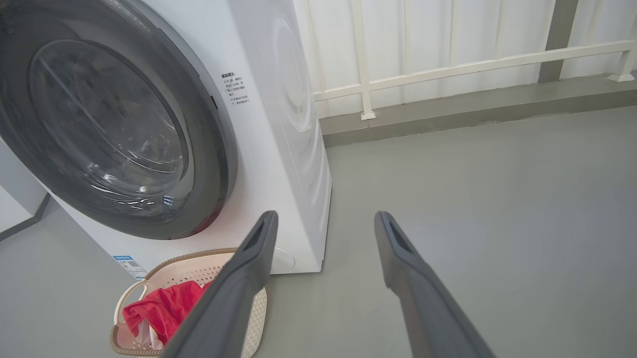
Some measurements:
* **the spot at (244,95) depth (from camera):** 0.360 meters.
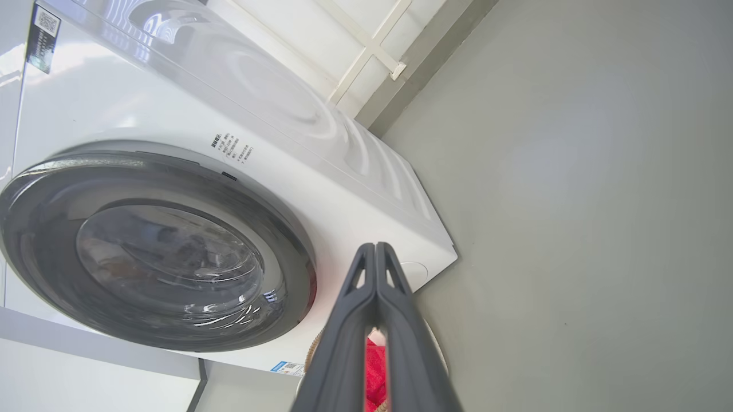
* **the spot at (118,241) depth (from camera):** 0.434 meters.
